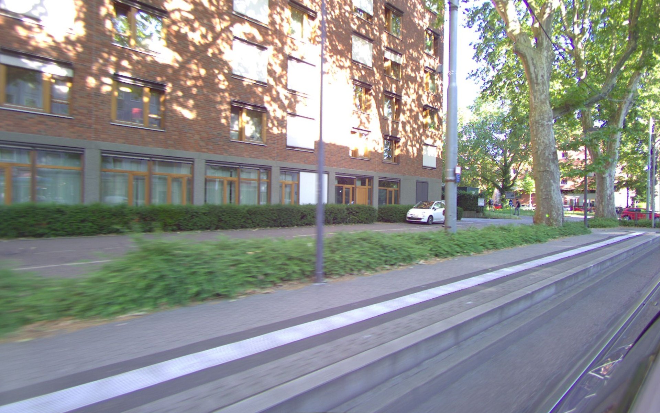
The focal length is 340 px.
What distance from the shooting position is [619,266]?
7.42 metres

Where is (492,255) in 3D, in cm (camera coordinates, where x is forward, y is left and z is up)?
(767, -375, -115)

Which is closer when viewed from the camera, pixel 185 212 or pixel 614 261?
pixel 614 261

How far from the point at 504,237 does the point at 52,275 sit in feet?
35.3

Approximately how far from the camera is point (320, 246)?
19.1ft

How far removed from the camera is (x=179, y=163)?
15.7 meters

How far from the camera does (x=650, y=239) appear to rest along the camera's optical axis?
11.4m

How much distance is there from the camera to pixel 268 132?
713 inches

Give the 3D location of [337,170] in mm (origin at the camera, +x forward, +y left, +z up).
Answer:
(21362, -770, 1937)

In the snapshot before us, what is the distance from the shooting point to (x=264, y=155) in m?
17.9

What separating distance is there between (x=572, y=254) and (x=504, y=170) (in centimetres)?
5942

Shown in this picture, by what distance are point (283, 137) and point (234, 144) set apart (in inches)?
113

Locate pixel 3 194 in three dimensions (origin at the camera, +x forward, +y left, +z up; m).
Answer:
(11.80, 11.14, 0.28)

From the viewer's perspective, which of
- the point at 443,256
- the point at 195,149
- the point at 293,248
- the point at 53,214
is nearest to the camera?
the point at 293,248

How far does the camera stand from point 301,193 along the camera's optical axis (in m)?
19.7

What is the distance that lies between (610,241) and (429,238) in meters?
6.98

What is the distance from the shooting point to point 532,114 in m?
14.7

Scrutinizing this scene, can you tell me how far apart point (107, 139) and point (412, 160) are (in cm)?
2016

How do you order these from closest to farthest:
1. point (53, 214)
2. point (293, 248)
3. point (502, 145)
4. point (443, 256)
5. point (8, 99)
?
point (293, 248), point (443, 256), point (53, 214), point (8, 99), point (502, 145)

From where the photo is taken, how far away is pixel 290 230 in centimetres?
1488

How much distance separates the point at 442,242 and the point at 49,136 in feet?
45.0

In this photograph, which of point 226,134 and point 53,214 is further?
point 226,134

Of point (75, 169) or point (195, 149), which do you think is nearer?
point (75, 169)
